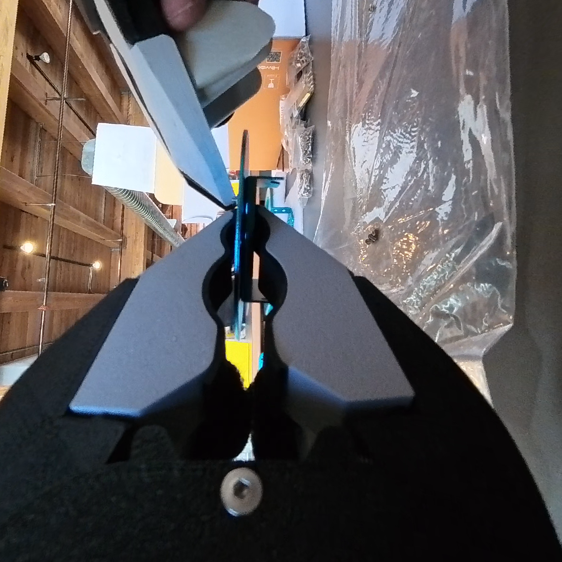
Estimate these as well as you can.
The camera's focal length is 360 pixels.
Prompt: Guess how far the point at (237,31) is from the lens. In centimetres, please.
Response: approximately 12.7 cm

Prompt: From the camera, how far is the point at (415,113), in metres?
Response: approximately 0.149 m

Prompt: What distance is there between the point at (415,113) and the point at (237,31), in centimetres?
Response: approximately 8.1 cm

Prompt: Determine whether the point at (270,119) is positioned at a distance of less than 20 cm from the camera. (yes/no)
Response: no

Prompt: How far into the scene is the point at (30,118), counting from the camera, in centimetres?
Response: approximately 412.2 cm

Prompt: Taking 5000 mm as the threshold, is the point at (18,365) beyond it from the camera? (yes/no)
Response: no

